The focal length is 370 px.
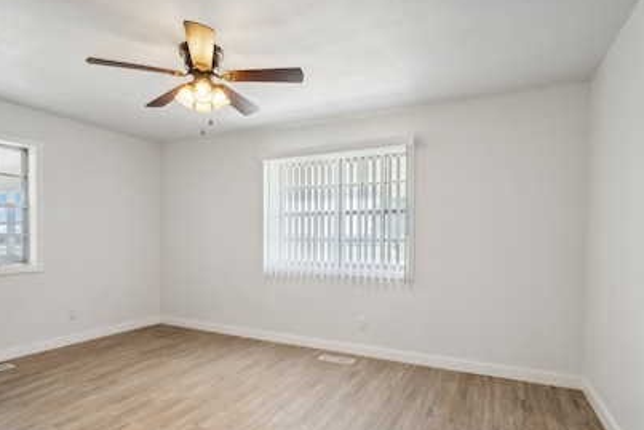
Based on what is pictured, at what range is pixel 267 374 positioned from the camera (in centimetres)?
336

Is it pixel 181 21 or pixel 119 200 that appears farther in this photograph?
pixel 119 200

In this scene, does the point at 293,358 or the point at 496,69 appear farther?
the point at 293,358

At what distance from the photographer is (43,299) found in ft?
12.8

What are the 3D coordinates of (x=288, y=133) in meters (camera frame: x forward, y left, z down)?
(4.62, 0.44, -0.97)

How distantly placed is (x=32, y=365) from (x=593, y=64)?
5598mm

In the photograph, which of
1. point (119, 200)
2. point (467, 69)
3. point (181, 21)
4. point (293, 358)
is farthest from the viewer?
point (119, 200)

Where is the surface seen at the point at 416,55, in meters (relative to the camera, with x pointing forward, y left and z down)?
(2.88, -0.67, -1.16)

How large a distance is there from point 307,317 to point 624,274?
2964 mm

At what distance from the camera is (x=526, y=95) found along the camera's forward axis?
3.55 meters

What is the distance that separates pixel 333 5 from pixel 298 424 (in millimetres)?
2682

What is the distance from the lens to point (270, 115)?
4201 mm

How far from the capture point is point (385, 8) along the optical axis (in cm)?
231

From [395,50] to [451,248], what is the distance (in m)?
1.93

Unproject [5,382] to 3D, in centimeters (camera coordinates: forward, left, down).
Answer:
(295, 277, 147)

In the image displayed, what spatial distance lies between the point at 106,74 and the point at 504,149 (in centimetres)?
355

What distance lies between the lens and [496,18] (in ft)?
7.97

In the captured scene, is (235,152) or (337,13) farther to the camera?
(235,152)

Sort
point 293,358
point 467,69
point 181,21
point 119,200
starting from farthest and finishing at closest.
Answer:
point 119,200 > point 293,358 > point 467,69 > point 181,21

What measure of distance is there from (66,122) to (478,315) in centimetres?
496

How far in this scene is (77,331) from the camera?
4.19 meters

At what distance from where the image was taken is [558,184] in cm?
339

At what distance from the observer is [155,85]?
3.31m
